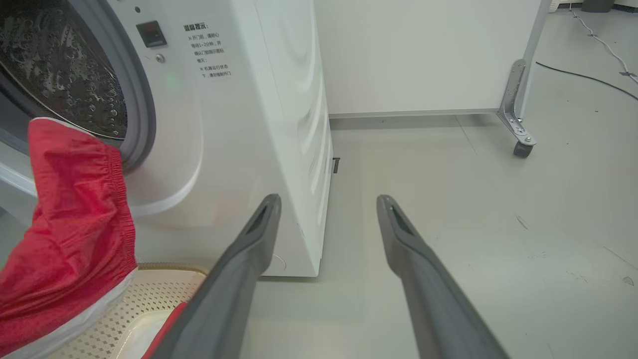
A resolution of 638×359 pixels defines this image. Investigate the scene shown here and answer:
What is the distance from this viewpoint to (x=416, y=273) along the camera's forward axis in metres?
0.070

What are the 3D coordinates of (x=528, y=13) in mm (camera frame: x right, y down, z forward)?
(537, -419, 588)

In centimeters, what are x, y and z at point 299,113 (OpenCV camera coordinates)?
(-2.7, -9.8, 37.4)

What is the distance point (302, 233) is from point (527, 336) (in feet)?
1.322

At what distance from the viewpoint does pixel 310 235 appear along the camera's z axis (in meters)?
0.423

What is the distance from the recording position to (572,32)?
1499 mm

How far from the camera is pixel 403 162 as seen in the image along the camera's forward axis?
0.746m

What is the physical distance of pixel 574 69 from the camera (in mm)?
1085

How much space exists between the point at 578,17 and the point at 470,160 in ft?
7.331

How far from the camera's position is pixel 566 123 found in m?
0.782

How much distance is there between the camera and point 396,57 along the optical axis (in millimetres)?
717

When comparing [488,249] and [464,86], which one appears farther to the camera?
[464,86]

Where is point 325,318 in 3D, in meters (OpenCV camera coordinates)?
(0.016, 0.255, 0.442)

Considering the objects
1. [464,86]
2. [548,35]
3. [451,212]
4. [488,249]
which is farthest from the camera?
[548,35]

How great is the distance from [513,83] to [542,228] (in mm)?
447

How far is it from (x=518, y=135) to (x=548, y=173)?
0.128 metres

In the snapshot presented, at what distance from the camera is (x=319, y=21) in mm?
677

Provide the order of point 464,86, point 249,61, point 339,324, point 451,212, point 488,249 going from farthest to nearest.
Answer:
point 464,86, point 451,212, point 488,249, point 339,324, point 249,61

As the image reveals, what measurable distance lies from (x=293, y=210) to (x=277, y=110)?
13.9 centimetres

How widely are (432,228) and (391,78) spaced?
1.555ft

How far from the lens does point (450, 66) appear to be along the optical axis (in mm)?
709

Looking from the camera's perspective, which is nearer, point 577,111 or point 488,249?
point 488,249

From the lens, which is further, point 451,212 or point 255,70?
point 451,212
